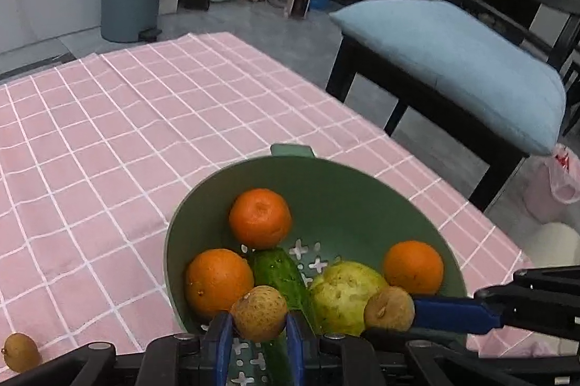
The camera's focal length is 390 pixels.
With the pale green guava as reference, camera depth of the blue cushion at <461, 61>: farther.
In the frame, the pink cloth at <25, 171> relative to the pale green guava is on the left.
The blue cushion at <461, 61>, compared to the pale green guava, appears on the right side in the image.
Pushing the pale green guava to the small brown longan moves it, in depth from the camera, closer
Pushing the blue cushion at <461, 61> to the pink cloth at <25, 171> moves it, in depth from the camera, closer
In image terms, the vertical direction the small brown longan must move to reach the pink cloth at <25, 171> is up.
